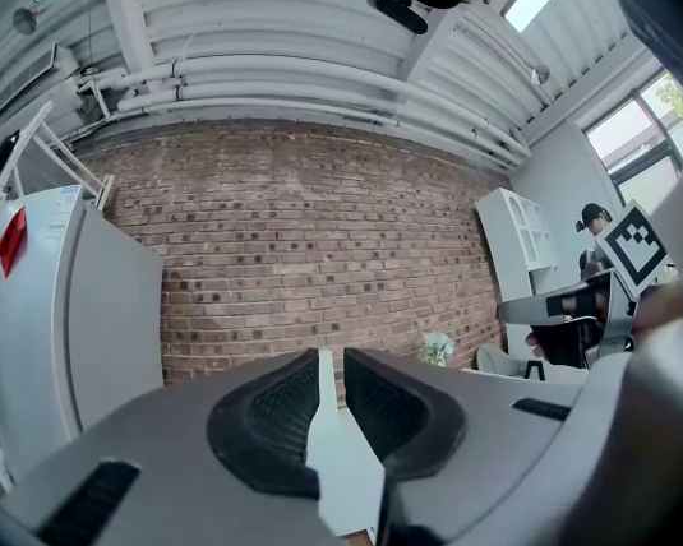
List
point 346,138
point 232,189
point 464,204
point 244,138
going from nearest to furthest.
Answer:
point 232,189 → point 244,138 → point 346,138 → point 464,204

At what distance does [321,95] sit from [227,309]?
4.366 feet

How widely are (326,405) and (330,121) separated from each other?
5.623 feet

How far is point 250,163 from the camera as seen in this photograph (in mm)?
925

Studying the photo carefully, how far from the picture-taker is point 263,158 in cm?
95.6

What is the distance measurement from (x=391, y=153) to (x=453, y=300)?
114.0 centimetres

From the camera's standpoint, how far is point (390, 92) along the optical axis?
1.092m

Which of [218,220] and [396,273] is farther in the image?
[396,273]

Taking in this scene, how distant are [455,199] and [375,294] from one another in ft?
3.655

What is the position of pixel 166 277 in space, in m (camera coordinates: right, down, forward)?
(-0.800, 0.033, 0.690)

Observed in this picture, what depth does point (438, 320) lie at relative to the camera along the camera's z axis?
110.1cm

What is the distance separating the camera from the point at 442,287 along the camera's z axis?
1.162m

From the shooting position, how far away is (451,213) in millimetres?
1352

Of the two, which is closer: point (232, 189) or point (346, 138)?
point (232, 189)

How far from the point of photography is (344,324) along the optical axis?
3.019 ft

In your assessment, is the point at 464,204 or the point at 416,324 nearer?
the point at 416,324

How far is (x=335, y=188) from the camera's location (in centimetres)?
106.2

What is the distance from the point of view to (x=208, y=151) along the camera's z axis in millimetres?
853

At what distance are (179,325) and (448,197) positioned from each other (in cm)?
193.1

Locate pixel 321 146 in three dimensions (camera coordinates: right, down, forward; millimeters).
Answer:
(-123, -830, 1103)

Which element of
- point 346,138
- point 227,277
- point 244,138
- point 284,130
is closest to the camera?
point 227,277

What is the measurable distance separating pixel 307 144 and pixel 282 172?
0.295m

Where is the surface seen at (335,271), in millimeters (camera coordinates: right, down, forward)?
(-31, -9, 960)
